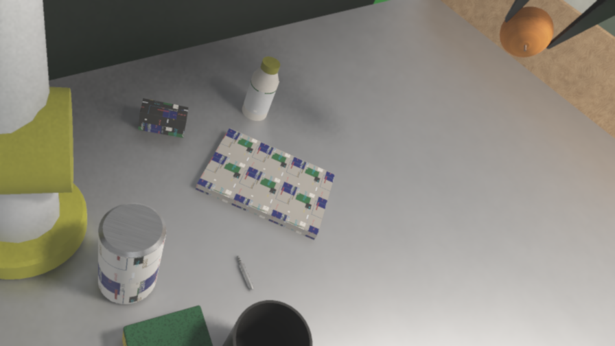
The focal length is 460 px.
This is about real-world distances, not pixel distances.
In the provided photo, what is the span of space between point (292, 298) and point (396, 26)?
856 mm

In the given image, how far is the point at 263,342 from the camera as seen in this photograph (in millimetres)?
563

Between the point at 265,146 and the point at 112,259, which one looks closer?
the point at 112,259

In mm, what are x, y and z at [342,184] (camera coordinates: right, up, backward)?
(59, -19, -782)

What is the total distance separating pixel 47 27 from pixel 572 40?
4.074ft

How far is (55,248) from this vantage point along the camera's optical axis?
51.8 centimetres

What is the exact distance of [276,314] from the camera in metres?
0.514

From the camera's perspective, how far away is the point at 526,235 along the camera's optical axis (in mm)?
860

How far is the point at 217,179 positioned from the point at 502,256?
0.510 metres

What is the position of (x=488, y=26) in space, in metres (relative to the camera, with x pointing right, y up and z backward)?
(0.535, 0.433, -1.350)

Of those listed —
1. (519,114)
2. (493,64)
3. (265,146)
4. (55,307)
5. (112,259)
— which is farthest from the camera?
(493,64)

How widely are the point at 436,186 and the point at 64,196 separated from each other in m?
0.620

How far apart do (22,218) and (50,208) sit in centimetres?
3.1

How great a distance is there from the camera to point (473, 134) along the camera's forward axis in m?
1.013

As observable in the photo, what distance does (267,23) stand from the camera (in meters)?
1.272

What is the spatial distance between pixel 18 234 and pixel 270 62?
0.429 metres

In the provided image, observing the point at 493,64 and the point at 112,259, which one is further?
the point at 493,64

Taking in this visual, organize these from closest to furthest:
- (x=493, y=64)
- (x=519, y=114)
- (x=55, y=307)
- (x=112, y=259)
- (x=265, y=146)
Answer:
(x=112, y=259) < (x=55, y=307) < (x=265, y=146) < (x=519, y=114) < (x=493, y=64)

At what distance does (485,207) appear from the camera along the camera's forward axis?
87.1 cm

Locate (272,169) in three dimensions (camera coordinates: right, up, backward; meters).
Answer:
(-0.055, 0.005, -0.729)

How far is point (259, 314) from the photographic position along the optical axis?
1.690 feet

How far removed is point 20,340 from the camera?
0.481 m

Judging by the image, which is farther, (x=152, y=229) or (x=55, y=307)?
(x=55, y=307)
